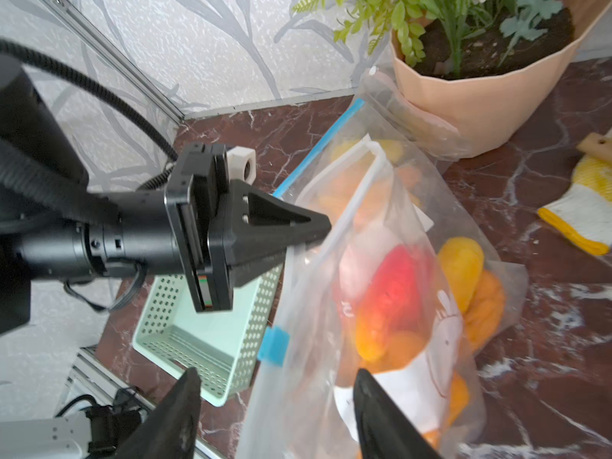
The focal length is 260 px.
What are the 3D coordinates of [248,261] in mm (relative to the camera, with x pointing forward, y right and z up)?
(160, -38, -19)

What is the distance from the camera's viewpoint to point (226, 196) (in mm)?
174

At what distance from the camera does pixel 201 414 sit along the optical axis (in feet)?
0.25

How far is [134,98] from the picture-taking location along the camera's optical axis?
0.71 m

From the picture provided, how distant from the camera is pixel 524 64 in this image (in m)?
0.35

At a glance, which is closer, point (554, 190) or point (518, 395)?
point (518, 395)

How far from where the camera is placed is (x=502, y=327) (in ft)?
1.21

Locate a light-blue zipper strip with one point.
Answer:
(319, 147)

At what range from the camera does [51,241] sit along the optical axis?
0.435 ft

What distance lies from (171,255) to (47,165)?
73 millimetres

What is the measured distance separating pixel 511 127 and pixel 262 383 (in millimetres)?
443

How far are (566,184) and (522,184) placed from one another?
45 mm

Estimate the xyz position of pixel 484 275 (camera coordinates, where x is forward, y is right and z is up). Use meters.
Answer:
(0.354, 0.220, -0.054)

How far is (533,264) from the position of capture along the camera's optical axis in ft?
1.27

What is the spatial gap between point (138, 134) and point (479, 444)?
975 millimetres

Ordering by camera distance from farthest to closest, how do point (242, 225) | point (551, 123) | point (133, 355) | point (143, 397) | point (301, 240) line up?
point (133, 355) → point (143, 397) → point (551, 123) → point (301, 240) → point (242, 225)

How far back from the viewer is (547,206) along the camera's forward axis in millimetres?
391

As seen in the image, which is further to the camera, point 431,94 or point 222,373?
point 222,373
